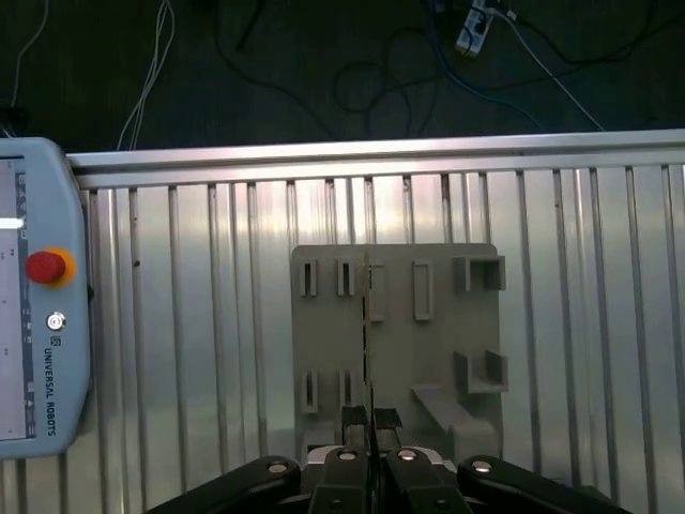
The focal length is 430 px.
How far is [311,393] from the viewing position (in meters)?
0.405

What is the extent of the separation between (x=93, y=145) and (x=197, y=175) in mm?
1075

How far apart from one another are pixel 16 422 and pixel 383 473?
42.1cm

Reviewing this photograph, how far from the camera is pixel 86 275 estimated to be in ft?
1.303

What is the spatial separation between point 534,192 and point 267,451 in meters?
0.380

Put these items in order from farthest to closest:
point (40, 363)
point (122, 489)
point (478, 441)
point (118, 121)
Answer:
point (118, 121)
point (122, 489)
point (40, 363)
point (478, 441)

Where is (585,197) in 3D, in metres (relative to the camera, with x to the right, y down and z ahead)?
(0.257, -0.069, 0.440)

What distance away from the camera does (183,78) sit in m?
1.278

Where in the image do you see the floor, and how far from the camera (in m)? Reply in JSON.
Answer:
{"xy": [268, 74], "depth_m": 1.281}

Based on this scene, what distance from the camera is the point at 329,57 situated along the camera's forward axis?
4.230 ft

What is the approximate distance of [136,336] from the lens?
0.421 metres

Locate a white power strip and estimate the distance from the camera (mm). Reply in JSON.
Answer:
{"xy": [475, 27], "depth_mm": 1284}

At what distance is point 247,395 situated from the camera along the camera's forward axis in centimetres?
42.2

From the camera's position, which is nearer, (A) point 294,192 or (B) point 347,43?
(A) point 294,192

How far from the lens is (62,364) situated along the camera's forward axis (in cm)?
38.4

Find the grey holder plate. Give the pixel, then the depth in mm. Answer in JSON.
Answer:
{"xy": [401, 348], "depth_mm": 421}

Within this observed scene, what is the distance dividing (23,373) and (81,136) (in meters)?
1.127

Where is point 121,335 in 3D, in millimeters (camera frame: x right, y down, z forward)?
(-218, 72, 420)

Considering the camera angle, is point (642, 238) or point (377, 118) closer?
point (642, 238)

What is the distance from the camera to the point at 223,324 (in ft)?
1.391
